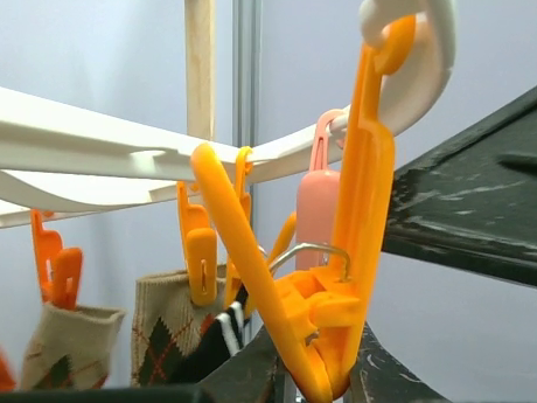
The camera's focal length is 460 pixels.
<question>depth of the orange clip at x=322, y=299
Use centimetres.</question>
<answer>Looks like 9.3 cm.</answer>
